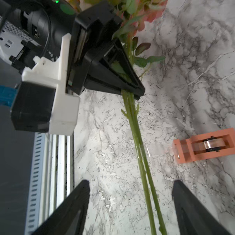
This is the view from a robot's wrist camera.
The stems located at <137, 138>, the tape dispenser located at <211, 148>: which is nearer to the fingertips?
The stems.
